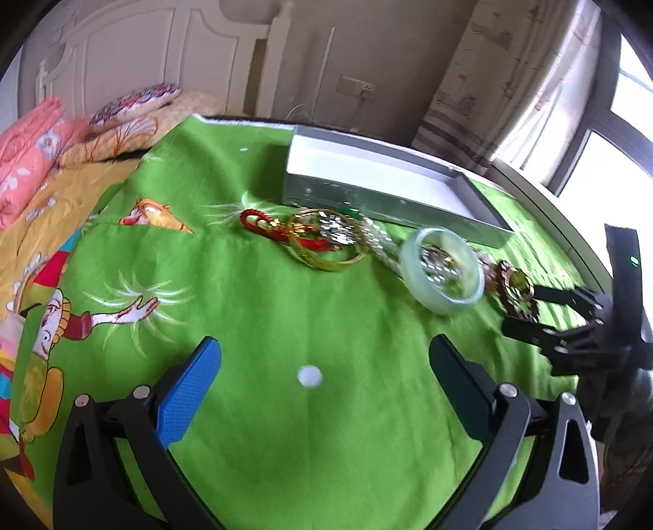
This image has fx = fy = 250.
Of the spot at pixel (x=429, y=209) and the striped curtain at (x=482, y=94), is the latter farther from the camera? If something is missing from the image, reply "skip".

Yes.

which of the spot at pixel (x=320, y=209) and the spot at pixel (x=464, y=129) does the camera see from farther away

spot at pixel (x=464, y=129)

Which is farther away in this picture, the socket plate or the spot at pixel (x=283, y=421)? If something is missing from the image, reply "skip".

socket plate

Give a pixel on the green cartoon-print cloth, and its distance along the optical axis in mm. If something is missing from the image, reply "skip".

(x=286, y=326), 143 mm

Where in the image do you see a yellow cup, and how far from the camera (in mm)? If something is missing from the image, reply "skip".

skip

Please determine how far apart the spot at pixel (x=356, y=190) and the spot at pixel (x=219, y=303) are. I need it in mm. Leave out the unit.

150

